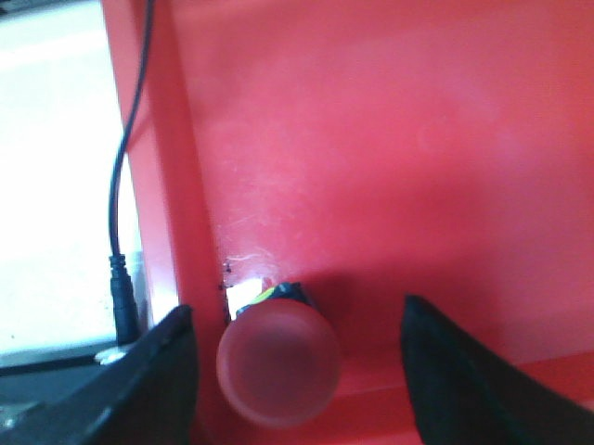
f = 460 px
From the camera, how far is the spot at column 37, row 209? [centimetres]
~23.0 cm
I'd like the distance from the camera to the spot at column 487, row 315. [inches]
~8.4 in
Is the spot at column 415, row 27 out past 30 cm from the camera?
no
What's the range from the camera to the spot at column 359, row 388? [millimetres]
~210 mm
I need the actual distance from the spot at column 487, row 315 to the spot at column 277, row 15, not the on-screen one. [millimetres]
~176 mm
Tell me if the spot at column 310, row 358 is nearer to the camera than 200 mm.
yes
